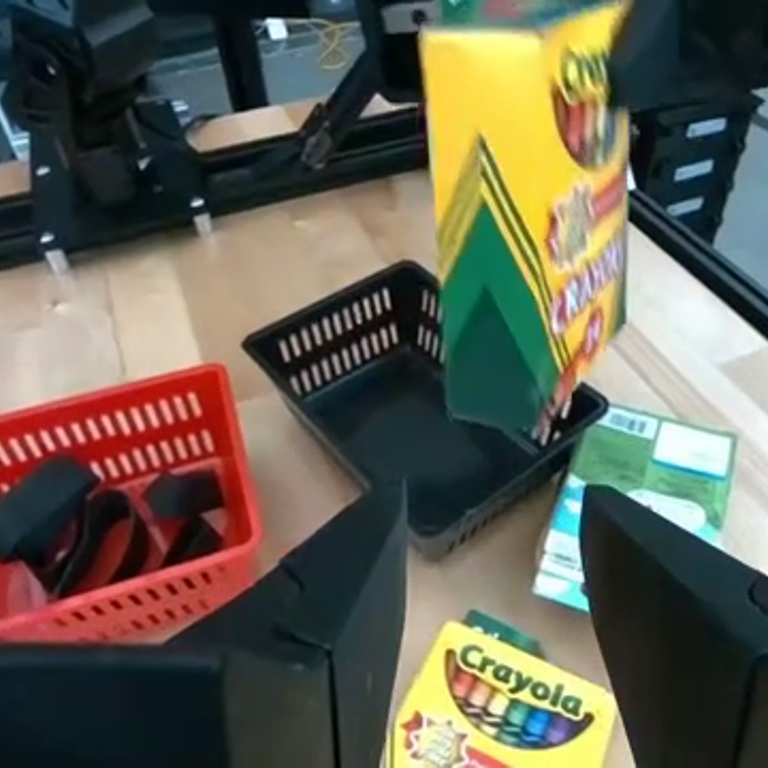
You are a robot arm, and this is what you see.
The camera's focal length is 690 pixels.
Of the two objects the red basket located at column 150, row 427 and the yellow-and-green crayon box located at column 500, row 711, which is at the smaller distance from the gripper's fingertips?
yellow-and-green crayon box
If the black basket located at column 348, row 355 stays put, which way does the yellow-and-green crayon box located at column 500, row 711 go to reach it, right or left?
left
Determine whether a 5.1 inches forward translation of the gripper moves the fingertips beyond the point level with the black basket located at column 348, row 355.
no
